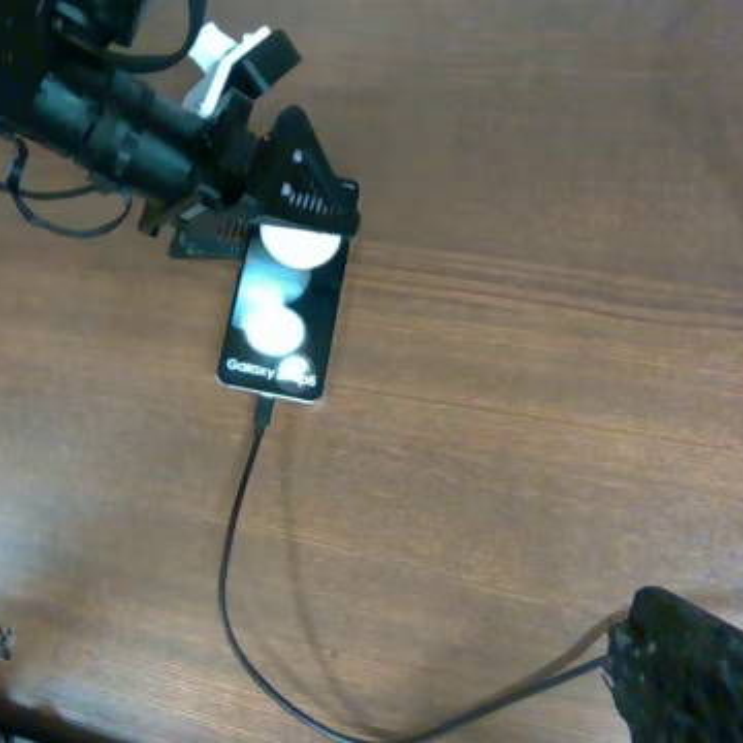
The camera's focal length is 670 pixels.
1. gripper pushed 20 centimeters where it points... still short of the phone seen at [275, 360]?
yes
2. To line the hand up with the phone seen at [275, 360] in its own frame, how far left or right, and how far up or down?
Shift 25 millimeters left and 115 millimeters down.
